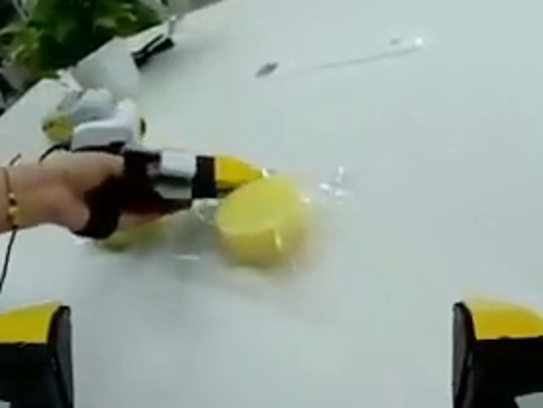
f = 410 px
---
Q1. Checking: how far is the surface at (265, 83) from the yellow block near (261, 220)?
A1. Approx. 33.5 cm.

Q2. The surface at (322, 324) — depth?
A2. Approx. 28.5 cm.

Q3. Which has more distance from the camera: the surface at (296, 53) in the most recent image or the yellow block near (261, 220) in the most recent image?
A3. The surface at (296, 53) in the most recent image.

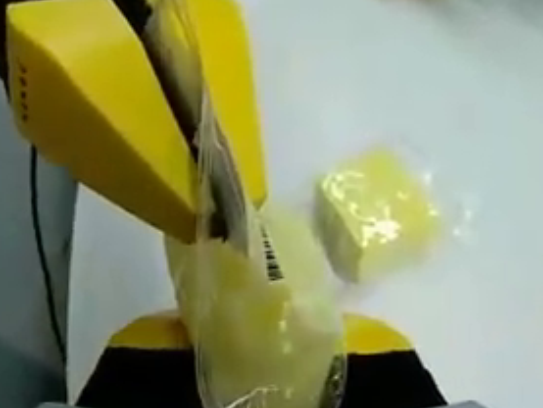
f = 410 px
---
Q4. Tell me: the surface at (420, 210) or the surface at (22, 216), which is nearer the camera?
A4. The surface at (420, 210).

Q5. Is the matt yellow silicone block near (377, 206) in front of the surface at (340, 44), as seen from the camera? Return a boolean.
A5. True

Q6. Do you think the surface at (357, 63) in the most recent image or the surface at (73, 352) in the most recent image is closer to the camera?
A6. The surface at (73, 352) in the most recent image.

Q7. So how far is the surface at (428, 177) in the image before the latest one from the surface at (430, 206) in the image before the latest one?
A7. Approx. 3.4 cm.

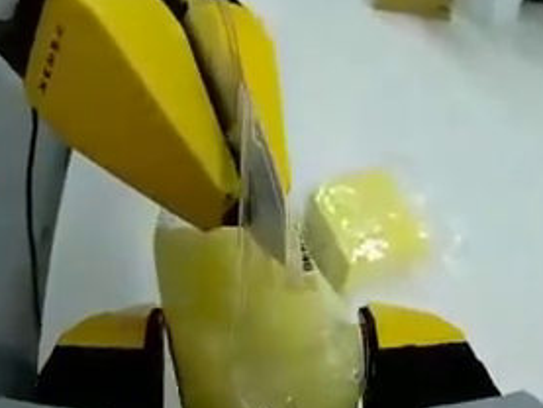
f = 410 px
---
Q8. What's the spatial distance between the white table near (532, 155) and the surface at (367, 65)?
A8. Approx. 24.6 cm.

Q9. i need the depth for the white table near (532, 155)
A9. Approx. 39.8 cm.

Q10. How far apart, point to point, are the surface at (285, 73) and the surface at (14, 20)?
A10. Approx. 47.1 cm.

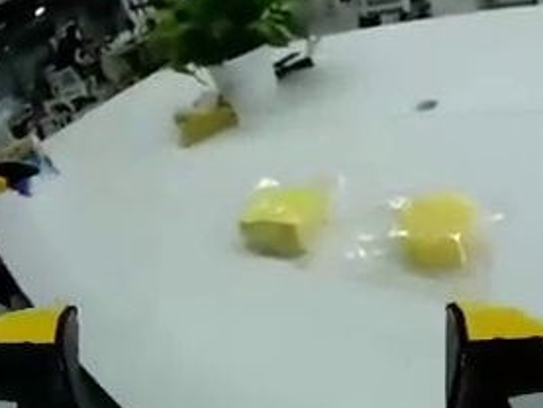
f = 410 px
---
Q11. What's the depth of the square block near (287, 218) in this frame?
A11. Approx. 45.0 cm.

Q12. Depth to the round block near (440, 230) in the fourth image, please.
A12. Approx. 34.8 cm.

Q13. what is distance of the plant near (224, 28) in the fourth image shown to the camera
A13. Approx. 80.1 cm.

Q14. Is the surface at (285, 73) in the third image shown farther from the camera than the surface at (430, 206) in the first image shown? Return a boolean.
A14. True

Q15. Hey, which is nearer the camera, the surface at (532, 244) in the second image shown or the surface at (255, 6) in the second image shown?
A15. The surface at (532, 244) in the second image shown.

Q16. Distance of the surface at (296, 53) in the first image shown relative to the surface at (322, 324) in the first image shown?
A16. Approx. 47.9 cm.

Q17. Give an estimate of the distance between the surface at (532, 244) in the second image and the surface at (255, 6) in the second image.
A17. Approx. 54.3 cm.

